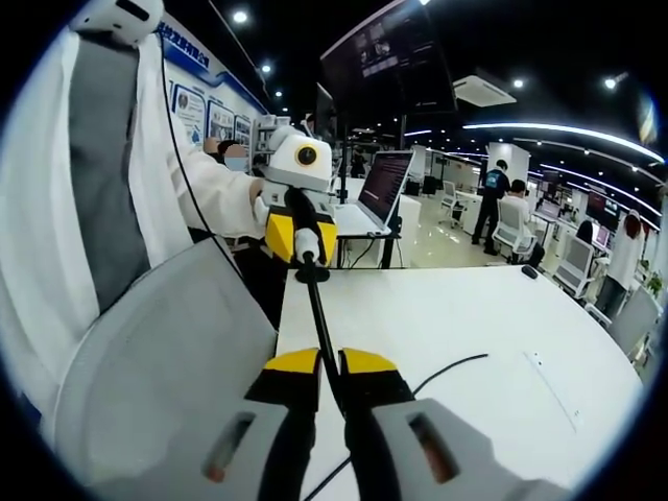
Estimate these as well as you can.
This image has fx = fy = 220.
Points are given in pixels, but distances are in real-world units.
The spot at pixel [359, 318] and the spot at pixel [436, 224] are 4.25 meters apart.
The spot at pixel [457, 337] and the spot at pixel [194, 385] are 0.52 meters apart.
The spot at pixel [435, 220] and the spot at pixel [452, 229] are 0.47 meters apart.
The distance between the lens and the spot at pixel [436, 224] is 4.15 meters.
